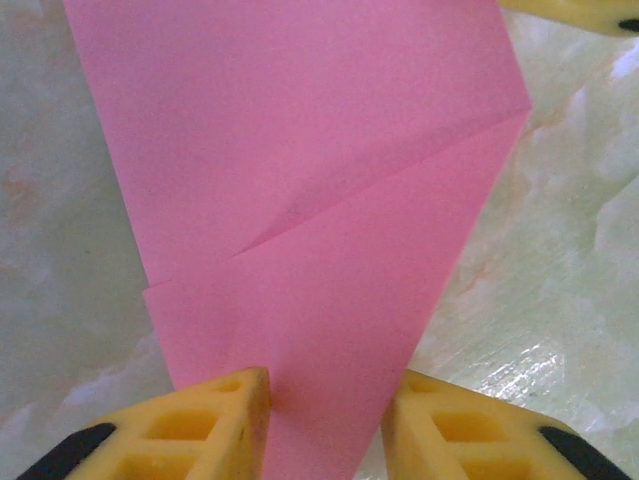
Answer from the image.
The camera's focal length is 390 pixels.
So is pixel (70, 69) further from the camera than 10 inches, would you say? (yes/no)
no

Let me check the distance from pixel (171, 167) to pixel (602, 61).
Taking depth into account, pixel (171, 167) and pixel (602, 61) are 5.0 inches apart.

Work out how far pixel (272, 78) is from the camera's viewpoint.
Pixel (272, 78) appears at a camera distance of 4.2 inches.

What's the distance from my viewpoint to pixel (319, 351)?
From the look of it, pixel (319, 351) is 3.8 inches from the camera.

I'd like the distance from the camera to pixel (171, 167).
In camera coordinates, pixel (171, 167) has a depth of 4.2 inches.

